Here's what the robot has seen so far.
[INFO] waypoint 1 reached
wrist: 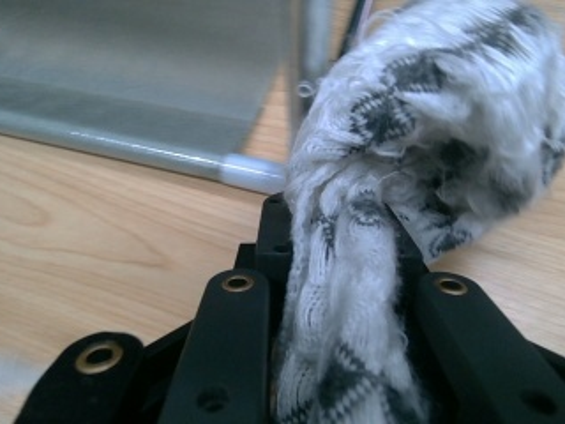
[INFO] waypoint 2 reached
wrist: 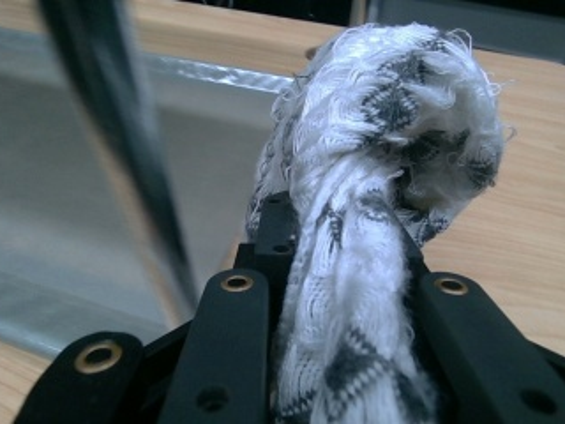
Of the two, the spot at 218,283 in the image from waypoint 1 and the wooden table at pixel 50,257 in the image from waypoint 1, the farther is the wooden table at pixel 50,257 in the image from waypoint 1.
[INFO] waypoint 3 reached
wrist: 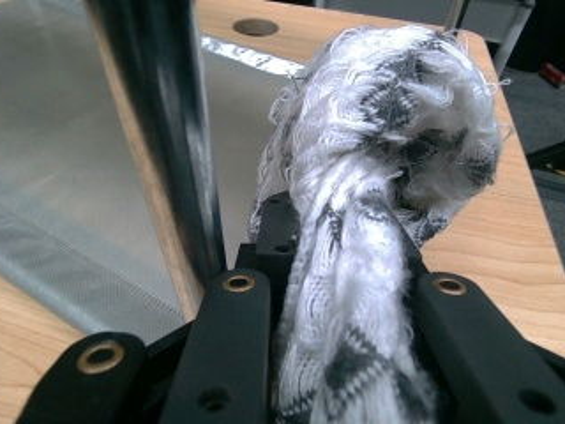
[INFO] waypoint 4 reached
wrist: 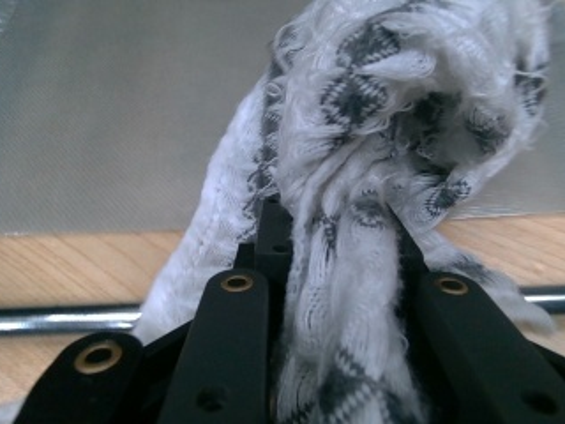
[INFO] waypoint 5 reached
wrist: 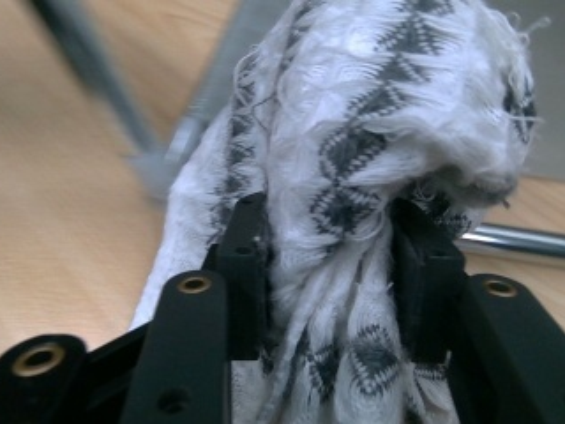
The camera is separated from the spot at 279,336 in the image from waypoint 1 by 76 mm.
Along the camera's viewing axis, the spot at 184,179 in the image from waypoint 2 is 252 mm out.
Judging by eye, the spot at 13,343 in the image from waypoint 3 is 166 mm from the camera.
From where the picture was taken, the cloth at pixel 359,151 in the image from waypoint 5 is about 72 mm away.
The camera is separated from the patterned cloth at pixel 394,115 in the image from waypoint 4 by 87 mm.
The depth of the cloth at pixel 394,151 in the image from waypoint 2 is 94 mm.
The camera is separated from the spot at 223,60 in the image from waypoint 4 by 160 mm.
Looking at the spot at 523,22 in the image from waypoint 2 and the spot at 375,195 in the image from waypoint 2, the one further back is the spot at 523,22 in the image from waypoint 2.
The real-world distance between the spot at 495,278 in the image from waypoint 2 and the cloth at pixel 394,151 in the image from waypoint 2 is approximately 147 mm.
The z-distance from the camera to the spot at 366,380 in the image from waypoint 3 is 60 mm.
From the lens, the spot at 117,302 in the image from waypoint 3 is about 181 mm away.
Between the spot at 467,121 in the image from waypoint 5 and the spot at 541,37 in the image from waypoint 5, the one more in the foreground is the spot at 467,121 in the image from waypoint 5.
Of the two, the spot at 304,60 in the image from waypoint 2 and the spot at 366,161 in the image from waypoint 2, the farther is the spot at 304,60 in the image from waypoint 2.
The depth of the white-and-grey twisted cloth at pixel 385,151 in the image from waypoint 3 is 96 mm.
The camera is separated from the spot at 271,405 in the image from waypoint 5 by 77 mm.
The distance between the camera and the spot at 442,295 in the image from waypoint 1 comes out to 71 mm.
